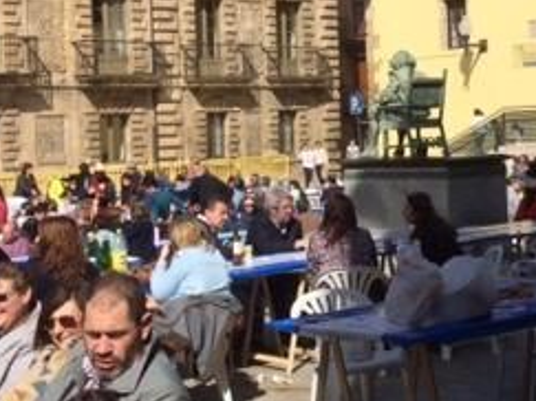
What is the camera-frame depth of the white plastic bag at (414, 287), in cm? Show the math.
Opposite edges: (415, 246), (390, 325)
Real size across the view ≈ 37.0 cm
Size in pixels = √((415 - 390)² + (325 - 246)²) = 83 px
Focal length ≈ 1210 px
Distance = focal length × real size / size in pixels = 1210 × 37.0 / 83 = 539.4 cm
